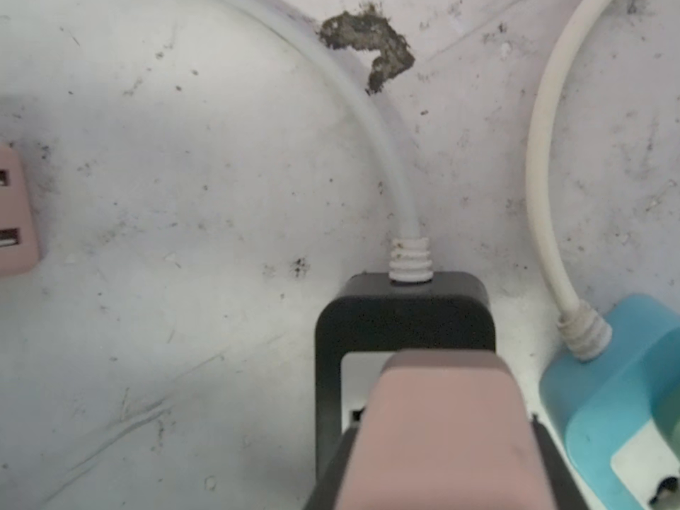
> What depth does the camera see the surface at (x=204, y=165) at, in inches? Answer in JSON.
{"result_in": 7}
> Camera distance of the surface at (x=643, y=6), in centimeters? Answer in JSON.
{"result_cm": 13}
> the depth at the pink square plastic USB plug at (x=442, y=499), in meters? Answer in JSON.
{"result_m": 0.06}
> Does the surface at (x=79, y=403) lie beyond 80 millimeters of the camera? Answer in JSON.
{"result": true}
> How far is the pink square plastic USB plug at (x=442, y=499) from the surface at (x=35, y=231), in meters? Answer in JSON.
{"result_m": 0.17}
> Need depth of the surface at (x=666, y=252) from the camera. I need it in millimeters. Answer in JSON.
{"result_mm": 139}
